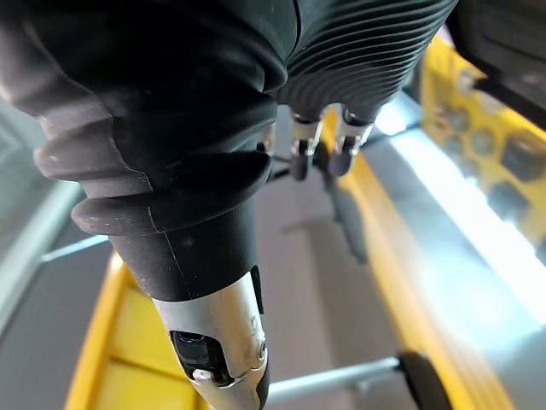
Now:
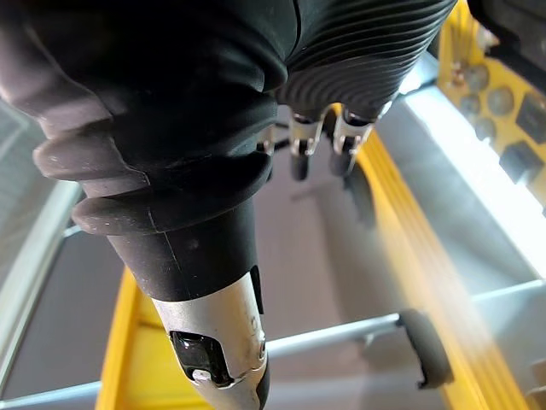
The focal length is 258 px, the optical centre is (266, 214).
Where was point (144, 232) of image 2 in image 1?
on the gripper
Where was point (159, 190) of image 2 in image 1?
on the gripper
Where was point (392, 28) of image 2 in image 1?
on the gripper
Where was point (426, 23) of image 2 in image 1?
on the gripper
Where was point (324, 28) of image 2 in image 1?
on the gripper
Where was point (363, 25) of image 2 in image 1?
on the gripper
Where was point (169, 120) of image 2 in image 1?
on the gripper
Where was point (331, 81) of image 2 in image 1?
on the gripper
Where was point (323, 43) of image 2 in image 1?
on the gripper
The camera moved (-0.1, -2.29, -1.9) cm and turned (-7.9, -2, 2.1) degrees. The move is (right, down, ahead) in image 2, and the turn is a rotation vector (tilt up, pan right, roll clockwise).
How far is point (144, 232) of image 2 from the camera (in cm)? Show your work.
In image 1: it moves with the camera, so can't triangulate
Estimated depth ≈ 6.4 cm
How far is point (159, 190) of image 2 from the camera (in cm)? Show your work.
In image 1: it moves with the camera, so can't triangulate
Estimated depth ≈ 5.9 cm
